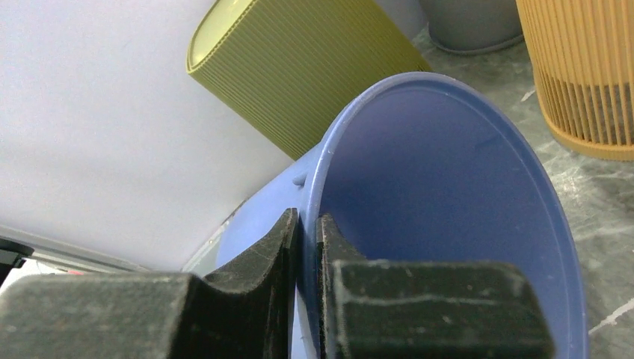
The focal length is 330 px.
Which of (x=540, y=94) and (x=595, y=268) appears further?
(x=540, y=94)

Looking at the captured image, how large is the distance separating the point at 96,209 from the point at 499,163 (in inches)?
28.74

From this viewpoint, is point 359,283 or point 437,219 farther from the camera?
point 437,219

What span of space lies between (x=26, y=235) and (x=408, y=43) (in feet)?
2.57

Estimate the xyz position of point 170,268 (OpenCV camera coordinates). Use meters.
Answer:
(-0.384, 0.229, 0.813)

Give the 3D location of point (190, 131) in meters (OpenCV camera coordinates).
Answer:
(-0.253, -0.089, 0.617)

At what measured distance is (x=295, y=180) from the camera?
6.82 inches

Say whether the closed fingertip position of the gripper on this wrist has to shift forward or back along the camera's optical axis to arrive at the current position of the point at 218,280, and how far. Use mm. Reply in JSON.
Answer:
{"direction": "back", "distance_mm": 78}

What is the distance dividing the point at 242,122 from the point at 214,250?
1.041 feet

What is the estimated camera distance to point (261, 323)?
62 millimetres

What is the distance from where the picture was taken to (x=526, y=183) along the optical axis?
0.707 feet

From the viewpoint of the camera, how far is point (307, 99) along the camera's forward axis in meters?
0.38

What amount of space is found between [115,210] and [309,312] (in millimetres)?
699

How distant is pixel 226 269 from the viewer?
0.08m

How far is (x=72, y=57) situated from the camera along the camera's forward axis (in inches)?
19.35

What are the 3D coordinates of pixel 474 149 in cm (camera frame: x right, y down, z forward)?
(9.9, -1.8, 21.2)

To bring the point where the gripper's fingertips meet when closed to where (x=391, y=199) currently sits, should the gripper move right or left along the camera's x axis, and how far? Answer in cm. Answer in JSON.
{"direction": "right", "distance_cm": 5.2}

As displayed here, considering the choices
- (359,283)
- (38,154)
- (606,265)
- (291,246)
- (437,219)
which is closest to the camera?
(359,283)

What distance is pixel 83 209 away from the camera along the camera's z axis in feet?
2.12

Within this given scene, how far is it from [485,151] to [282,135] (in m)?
0.26

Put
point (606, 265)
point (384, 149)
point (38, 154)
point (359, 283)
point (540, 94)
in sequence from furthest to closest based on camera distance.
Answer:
point (38, 154) > point (540, 94) > point (606, 265) > point (384, 149) > point (359, 283)

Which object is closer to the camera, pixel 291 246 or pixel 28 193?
pixel 291 246

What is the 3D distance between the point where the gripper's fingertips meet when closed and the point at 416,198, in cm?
10.2

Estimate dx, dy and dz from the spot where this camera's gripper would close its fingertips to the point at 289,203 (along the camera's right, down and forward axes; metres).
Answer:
(-0.012, -0.005, 0.023)

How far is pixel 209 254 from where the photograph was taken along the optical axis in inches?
30.01

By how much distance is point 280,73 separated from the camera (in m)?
0.35

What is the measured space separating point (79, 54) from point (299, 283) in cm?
56.7
